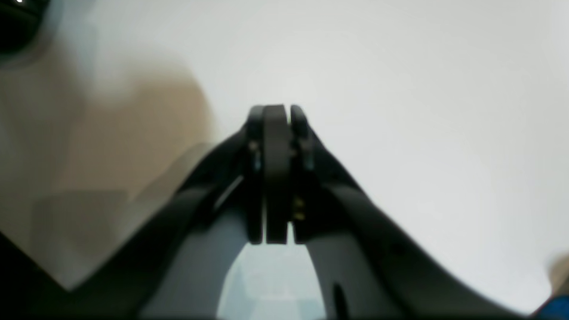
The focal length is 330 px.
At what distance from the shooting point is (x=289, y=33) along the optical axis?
0.188 metres

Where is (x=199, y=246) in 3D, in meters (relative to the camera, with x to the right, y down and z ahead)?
(-0.019, 0.019, 0.072)

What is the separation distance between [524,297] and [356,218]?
143mm

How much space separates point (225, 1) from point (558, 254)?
224 mm

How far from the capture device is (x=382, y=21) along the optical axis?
18.7cm

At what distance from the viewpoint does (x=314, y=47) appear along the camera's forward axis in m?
0.185

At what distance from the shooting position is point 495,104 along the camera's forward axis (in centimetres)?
17.5

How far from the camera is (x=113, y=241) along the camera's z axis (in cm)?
17.0

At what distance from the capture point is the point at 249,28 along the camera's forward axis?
0.190 m

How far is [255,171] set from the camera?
0.094 meters

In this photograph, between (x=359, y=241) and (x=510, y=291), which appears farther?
(x=510, y=291)

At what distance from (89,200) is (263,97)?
0.111 meters

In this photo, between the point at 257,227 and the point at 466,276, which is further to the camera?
the point at 466,276

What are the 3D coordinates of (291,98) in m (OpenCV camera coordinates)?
(0.003, -0.035, 0.181)

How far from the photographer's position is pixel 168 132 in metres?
0.180

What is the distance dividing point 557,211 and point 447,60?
0.094 meters

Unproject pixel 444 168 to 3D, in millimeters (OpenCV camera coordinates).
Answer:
(83, 4, 171)

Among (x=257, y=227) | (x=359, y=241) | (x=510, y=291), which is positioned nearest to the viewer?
(x=359, y=241)

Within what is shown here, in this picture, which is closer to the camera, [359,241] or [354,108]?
[359,241]

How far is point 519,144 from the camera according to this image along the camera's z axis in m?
0.171

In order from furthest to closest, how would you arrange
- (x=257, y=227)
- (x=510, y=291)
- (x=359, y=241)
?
(x=510, y=291), (x=257, y=227), (x=359, y=241)

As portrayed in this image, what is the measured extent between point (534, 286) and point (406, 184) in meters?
0.074

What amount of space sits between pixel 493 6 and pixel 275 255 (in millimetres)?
186
